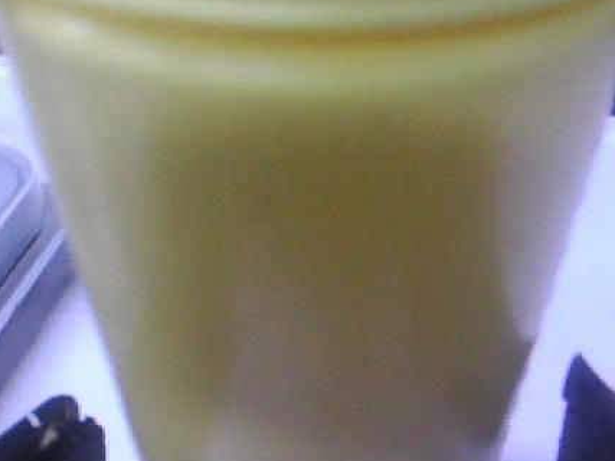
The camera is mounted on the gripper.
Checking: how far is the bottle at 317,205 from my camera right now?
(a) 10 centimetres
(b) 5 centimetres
a

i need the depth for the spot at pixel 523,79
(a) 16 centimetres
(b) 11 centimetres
a

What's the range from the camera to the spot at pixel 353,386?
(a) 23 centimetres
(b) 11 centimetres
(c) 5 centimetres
b

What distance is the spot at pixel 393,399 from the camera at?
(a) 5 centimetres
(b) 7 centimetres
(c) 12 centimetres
c

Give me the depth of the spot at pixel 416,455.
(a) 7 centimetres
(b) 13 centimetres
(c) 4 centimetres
b

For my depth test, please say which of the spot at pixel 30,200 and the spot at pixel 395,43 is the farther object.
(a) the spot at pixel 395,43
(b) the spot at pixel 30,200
b

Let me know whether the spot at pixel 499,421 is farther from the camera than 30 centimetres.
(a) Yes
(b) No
b

